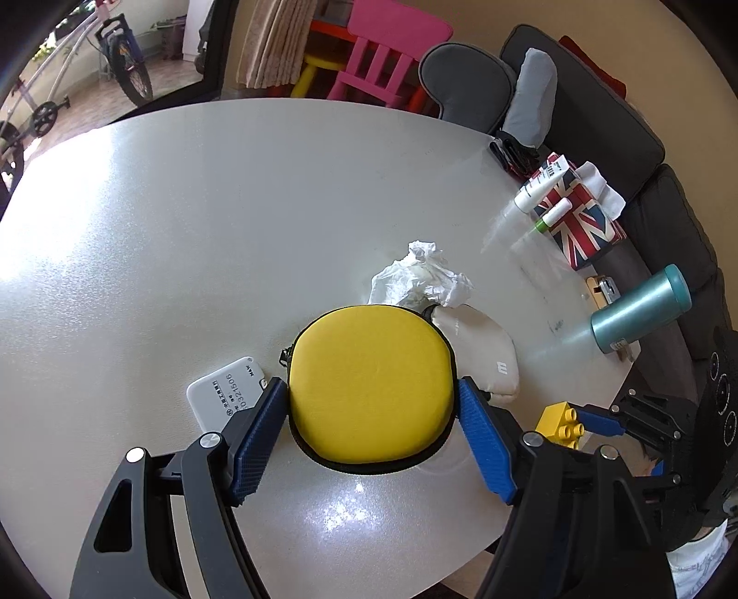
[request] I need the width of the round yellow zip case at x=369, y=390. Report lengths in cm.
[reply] About 7 centimetres.
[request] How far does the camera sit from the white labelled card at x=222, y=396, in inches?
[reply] About 5 inches.
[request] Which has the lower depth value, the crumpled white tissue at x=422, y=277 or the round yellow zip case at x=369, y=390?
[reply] The round yellow zip case.
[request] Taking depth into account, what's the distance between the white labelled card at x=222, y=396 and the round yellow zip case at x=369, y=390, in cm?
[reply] About 9 centimetres.
